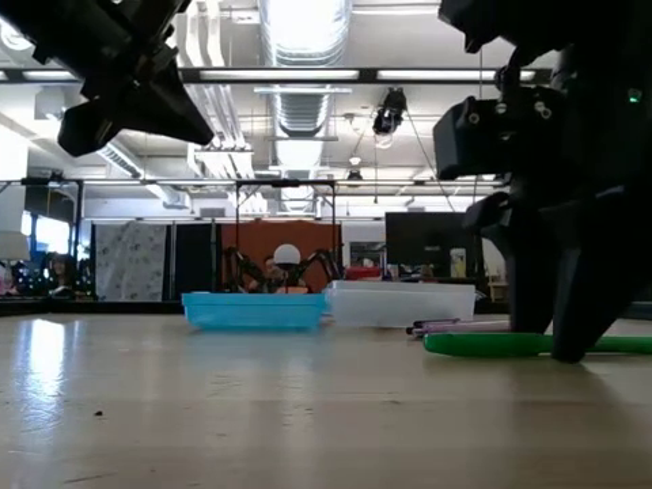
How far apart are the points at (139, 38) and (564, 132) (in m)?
0.292
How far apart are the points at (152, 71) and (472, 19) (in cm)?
23.1
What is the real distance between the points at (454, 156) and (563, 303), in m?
0.090
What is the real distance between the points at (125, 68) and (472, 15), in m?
0.262
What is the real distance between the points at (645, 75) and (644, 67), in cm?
0.5
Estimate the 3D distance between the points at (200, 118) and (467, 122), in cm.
24.7
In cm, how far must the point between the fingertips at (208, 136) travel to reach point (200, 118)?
1.7
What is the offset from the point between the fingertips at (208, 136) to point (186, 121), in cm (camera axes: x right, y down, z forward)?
-1.4, -0.7, -2.3
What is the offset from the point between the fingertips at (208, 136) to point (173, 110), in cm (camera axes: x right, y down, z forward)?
-2.3, -1.3, -3.4
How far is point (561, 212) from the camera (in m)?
0.202
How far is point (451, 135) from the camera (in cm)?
23.4
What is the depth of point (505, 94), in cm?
21.2
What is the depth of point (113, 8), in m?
0.363
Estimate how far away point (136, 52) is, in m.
0.350
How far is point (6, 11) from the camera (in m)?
0.330
